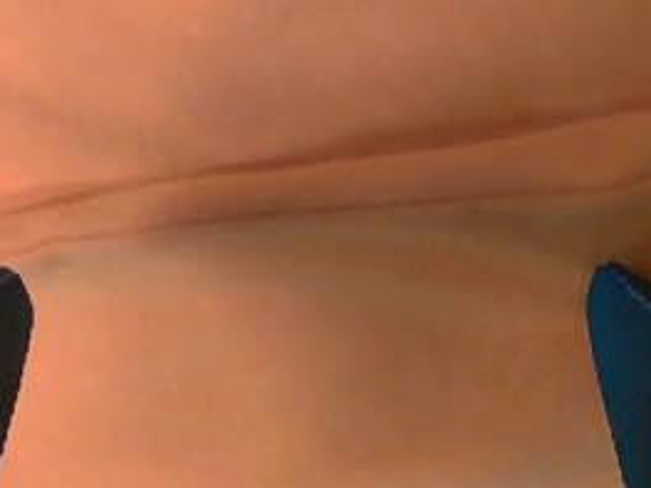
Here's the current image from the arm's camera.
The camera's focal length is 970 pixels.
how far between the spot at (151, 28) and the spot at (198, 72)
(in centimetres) 1.1 centimeters.
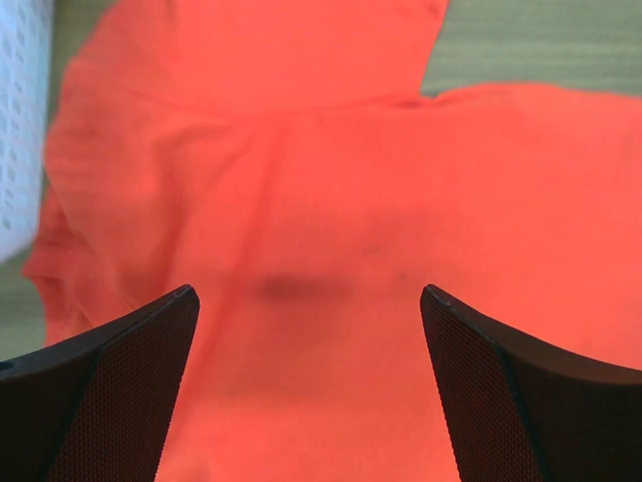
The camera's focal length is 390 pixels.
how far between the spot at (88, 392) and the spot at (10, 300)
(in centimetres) 19.5 centimeters.
